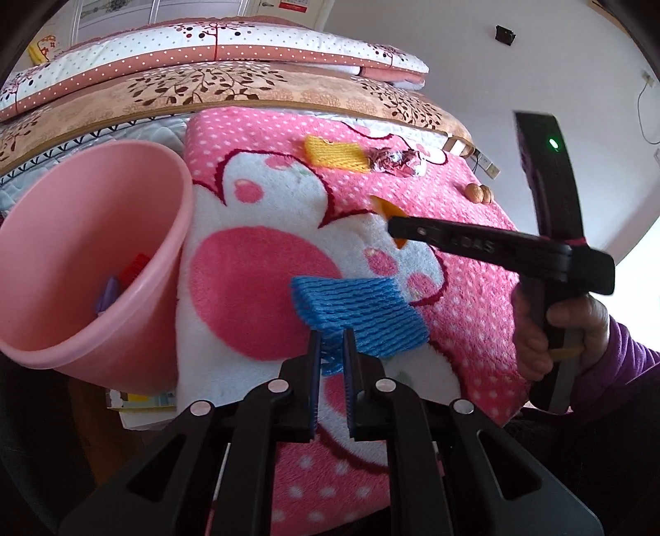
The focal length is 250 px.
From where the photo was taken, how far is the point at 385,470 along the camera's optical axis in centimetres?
10.8

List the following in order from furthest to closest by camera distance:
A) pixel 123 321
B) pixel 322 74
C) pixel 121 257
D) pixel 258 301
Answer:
pixel 322 74, pixel 121 257, pixel 258 301, pixel 123 321

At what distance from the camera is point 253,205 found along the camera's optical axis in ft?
0.683

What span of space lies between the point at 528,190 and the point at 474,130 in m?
0.572

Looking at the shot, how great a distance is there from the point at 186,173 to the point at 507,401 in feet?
1.057

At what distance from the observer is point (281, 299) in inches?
6.50

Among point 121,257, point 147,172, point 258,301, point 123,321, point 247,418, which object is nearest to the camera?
point 247,418

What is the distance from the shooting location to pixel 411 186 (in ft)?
1.067

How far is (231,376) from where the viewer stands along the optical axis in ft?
0.400

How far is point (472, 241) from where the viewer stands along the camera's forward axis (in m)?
0.125

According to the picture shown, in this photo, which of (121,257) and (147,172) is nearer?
(147,172)

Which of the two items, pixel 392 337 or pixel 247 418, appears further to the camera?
pixel 392 337

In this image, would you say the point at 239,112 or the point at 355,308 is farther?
the point at 239,112

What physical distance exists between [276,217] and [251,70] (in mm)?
518

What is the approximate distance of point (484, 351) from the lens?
0.627 ft

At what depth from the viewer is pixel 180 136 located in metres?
0.393

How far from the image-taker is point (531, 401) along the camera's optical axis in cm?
13.7

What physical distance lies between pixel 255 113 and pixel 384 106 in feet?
1.510

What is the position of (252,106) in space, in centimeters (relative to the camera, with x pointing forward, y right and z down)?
(41.5, -15.8, -33.2)

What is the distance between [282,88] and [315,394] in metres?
0.571

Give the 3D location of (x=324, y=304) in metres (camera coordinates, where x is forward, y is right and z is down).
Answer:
(0.154, -0.004, 0.020)

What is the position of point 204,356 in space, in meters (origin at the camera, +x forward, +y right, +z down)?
(0.121, -0.069, 0.046)

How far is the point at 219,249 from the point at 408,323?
0.143m
